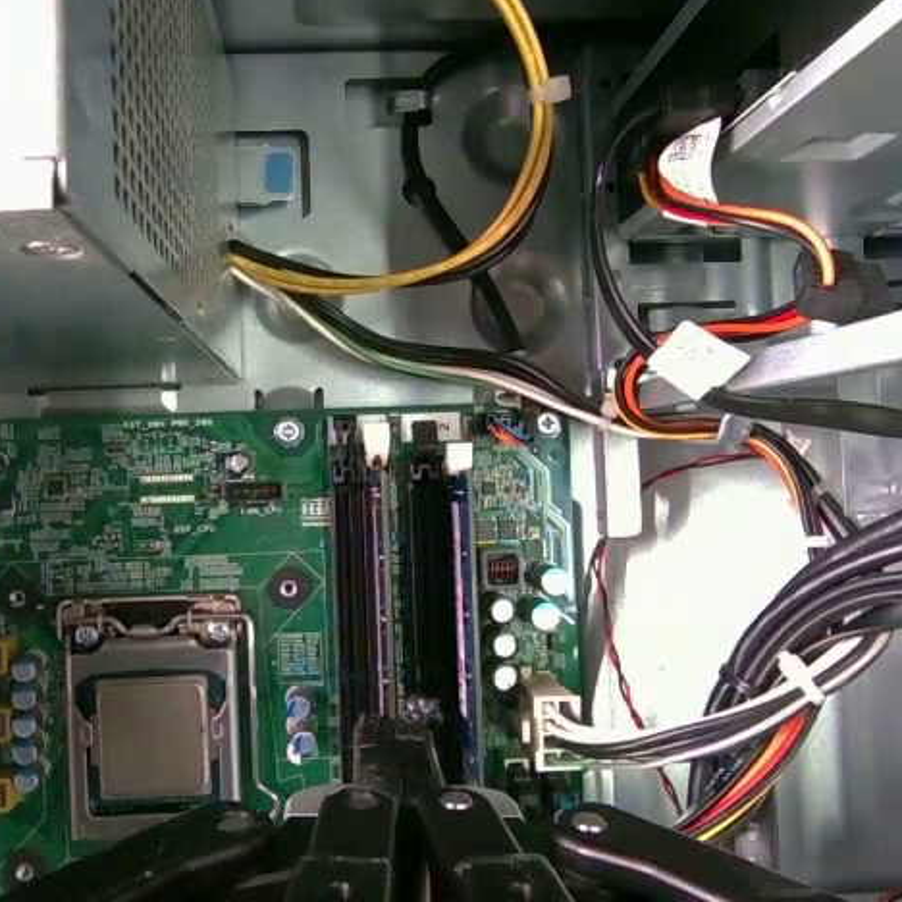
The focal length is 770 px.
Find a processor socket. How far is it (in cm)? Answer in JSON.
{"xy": [153, 731], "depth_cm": 20.4}
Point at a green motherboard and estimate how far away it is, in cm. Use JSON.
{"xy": [176, 517], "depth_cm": 21.2}
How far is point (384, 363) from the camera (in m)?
0.211
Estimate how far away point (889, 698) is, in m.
0.232
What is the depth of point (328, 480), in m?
0.212
